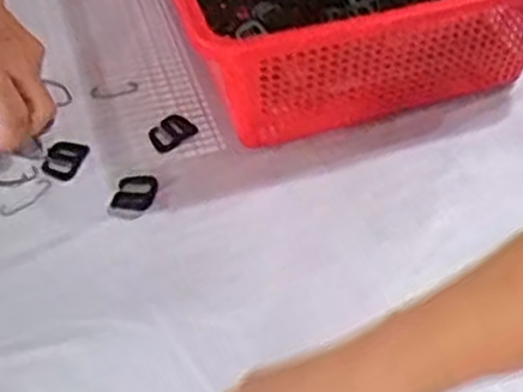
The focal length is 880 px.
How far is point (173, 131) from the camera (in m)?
0.615
